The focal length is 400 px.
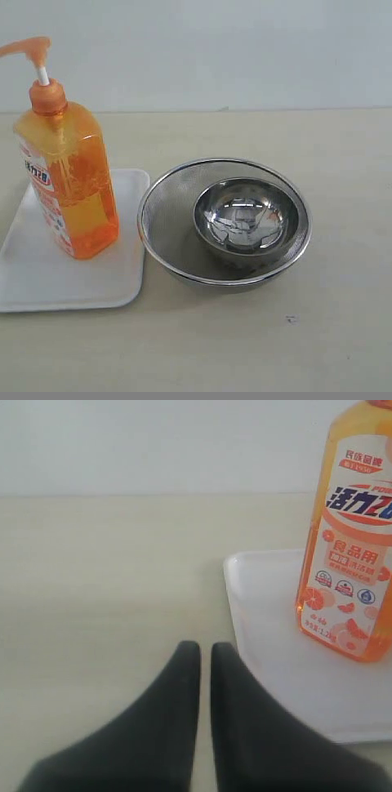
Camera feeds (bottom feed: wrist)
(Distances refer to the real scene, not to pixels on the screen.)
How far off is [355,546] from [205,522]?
30.2cm

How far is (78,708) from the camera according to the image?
31.8cm

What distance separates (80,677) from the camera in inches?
13.50

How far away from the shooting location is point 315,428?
1.794ft

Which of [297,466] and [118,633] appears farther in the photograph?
[297,466]

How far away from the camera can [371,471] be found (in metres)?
0.246

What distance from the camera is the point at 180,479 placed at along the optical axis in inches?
23.55

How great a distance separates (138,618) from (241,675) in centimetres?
30.4

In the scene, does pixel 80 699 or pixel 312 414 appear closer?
pixel 80 699

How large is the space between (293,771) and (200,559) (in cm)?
42.5

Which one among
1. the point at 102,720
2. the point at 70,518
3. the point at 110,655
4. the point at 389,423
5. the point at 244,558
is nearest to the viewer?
the point at 389,423

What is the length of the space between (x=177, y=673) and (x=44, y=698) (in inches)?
10.11

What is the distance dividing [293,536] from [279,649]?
0.209 metres

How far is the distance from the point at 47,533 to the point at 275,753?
0.525 meters

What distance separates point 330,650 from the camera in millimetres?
357

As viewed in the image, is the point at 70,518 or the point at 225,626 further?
the point at 70,518

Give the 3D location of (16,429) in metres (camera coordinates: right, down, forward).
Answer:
(-0.241, -0.224, 0.547)

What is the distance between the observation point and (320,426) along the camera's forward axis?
545mm

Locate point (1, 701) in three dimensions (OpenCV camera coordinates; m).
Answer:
(-0.152, 0.081, 0.327)

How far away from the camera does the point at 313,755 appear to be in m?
0.068

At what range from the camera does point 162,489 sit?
24.04 inches

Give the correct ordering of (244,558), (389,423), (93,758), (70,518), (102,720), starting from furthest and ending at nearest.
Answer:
(70,518), (244,558), (102,720), (389,423), (93,758)

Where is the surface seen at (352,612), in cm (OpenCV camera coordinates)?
(12.1, 1.3, 30.8)
